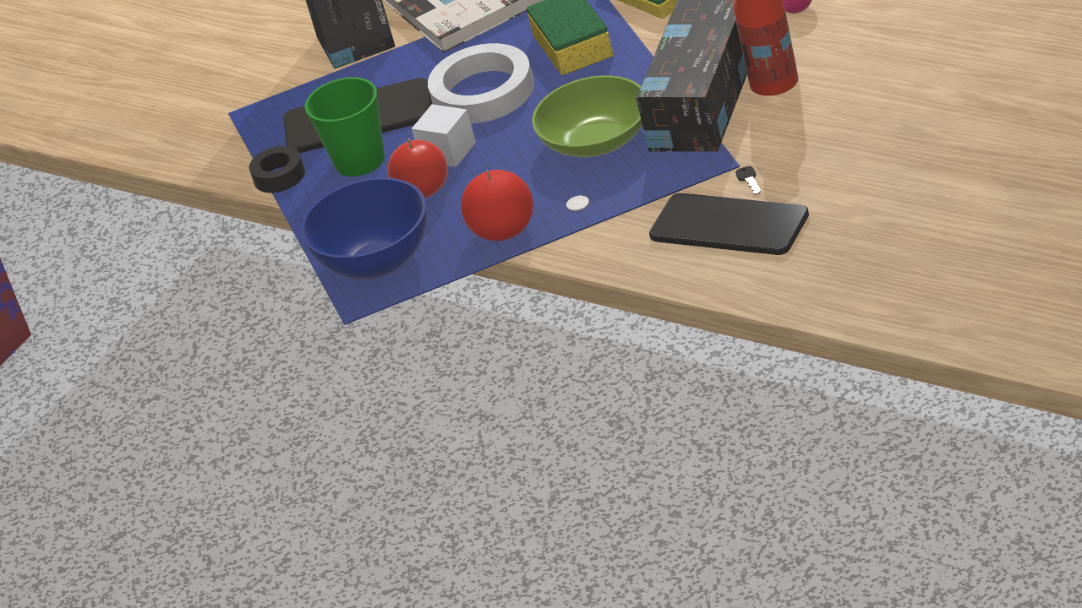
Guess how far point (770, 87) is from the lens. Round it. Point (770, 87) sits about 3.2 m away.
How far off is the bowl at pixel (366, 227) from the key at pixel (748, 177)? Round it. My estimate is 0.4 m.
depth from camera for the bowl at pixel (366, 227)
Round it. It's roughly 3.2 m from the lens.
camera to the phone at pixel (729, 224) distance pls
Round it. The phone at pixel (729, 224) sits about 3.1 m away.
